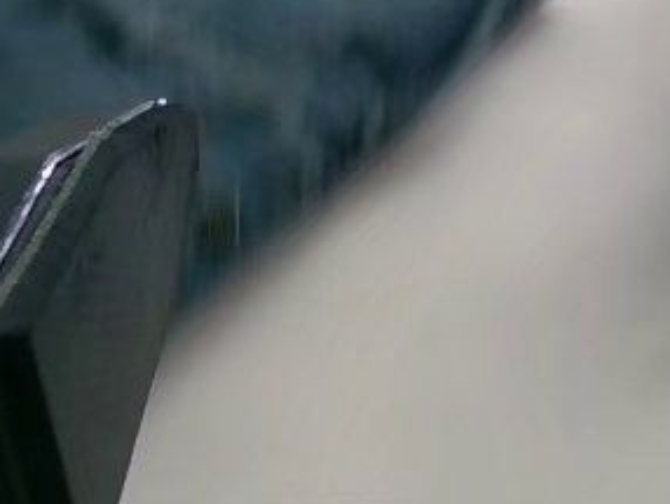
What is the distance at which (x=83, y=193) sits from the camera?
0.073 m

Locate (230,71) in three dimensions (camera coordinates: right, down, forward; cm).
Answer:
(-3.9, -6.8, 34.3)

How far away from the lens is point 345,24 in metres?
0.374

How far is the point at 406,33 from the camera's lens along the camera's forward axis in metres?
0.371

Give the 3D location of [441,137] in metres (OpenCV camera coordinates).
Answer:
(0.039, -0.042, 0.333)

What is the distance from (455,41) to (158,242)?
30.2 cm

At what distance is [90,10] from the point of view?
37.0 centimetres

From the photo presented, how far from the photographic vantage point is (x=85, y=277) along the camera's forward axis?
70 millimetres

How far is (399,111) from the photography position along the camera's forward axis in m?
0.332

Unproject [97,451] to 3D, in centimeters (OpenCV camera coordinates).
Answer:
(-1.8, 1.5, 7.5)

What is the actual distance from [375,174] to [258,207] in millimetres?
60

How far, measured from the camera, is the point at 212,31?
1.185 feet

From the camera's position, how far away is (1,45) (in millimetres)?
341

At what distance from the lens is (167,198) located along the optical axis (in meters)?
0.092

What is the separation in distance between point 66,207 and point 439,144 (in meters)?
0.268
